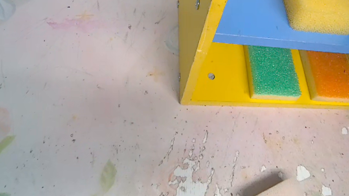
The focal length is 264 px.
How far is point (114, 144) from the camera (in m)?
0.314
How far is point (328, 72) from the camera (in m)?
0.397
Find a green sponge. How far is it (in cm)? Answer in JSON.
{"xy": [273, 72], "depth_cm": 37.4}
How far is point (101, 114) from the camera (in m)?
0.328
